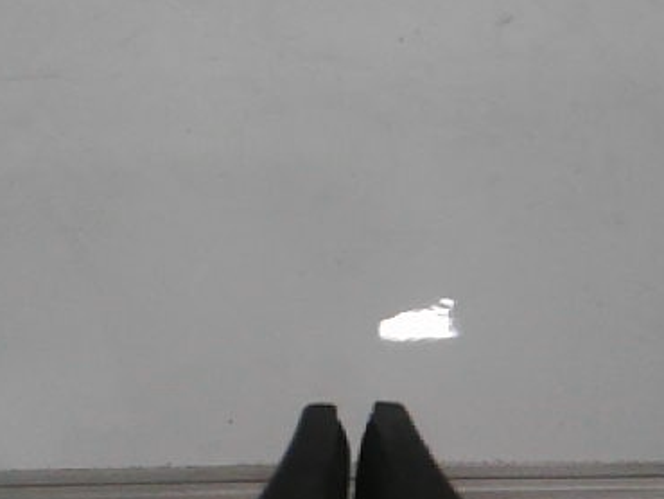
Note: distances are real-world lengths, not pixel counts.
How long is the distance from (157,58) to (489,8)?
0.065 metres

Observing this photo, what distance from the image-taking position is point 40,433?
16.8 cm

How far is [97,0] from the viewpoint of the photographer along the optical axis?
169mm

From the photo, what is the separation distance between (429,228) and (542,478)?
52 mm

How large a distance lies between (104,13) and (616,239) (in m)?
0.107

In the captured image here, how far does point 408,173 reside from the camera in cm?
16.9

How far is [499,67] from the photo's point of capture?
16.9 centimetres

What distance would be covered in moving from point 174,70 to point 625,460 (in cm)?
11.3

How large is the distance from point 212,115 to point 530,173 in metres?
0.062

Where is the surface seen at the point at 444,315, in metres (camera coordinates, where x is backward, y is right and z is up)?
(-0.170, 0.022, -0.013)

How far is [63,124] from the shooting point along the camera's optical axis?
169 mm

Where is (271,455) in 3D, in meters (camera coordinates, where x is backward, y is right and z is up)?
(-0.169, -0.011, -0.039)

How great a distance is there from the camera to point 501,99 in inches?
6.66

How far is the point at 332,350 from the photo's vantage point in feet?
0.555

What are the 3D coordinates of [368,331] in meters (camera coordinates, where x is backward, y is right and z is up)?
(-0.169, 0.007, -0.016)

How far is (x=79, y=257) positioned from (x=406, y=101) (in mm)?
69

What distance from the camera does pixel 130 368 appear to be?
6.63 inches

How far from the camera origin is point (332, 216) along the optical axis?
0.555 feet
